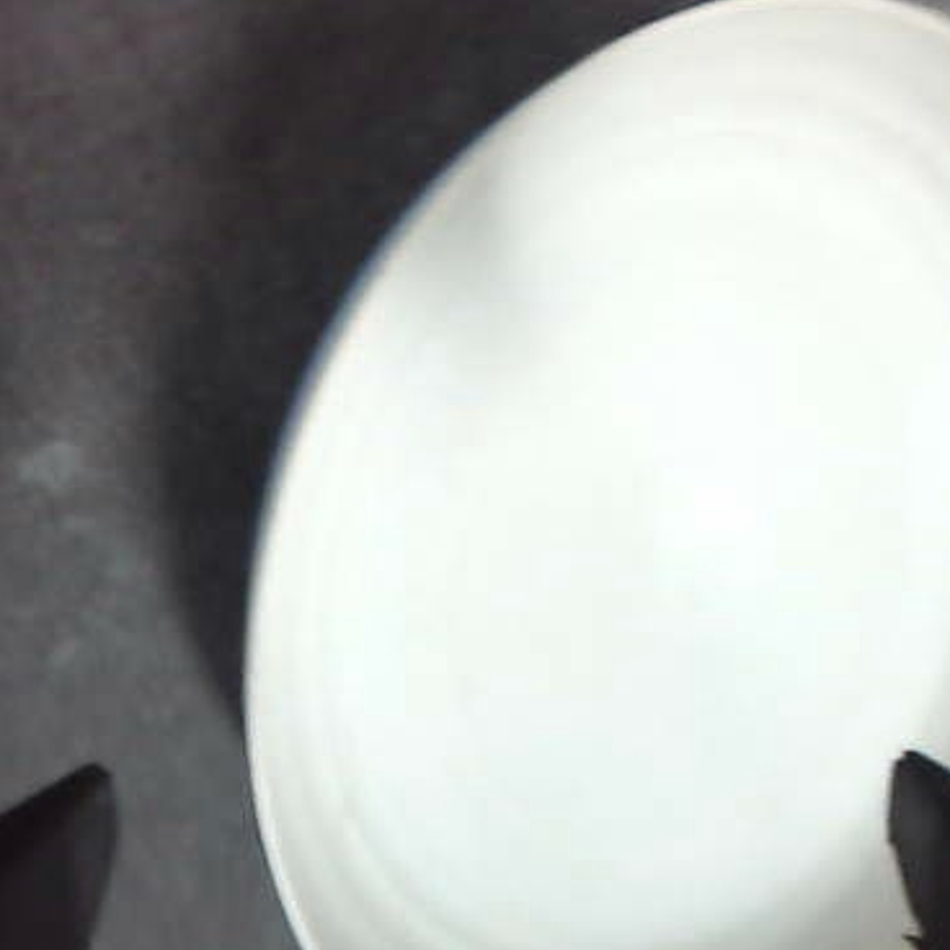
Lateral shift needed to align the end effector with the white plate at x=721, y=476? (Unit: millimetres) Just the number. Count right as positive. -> 40
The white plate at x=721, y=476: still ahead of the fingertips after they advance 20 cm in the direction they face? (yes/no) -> no
